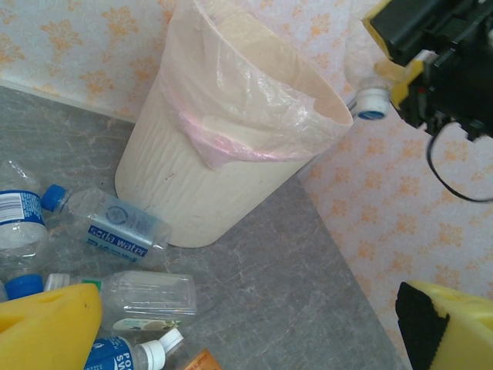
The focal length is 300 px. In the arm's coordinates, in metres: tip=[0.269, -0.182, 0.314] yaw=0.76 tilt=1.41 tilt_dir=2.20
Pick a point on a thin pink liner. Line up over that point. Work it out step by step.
Thin pink liner: pixel (231, 146)
Going straight down, the gripper lands: below the picture
Gap right in the picture ≈ 0.037 m
Gap up in the picture ≈ 0.236 m
Picture right, in the arm's axes = (cos(yaw), sin(yaw)) = (cos(0.76), sin(0.76)) = (0.725, 0.689)
Picture up, in the arm's axes = (-sin(yaw), cos(yaw)) = (-0.689, 0.725)
Move = gap right * picture right + gap up * picture up = 0.037 * (0.725, 0.689) + 0.236 * (-0.689, 0.725) = (-0.136, 0.197) m
New position = tip + move = (0.269, -0.182) + (-0.136, 0.197) = (0.133, 0.015) m
Distance to move = sqrt((-0.136)^2 + 0.197^2) = 0.239 m
Lined up already (within 0.02 m)? 0.239 >= 0.02, so no
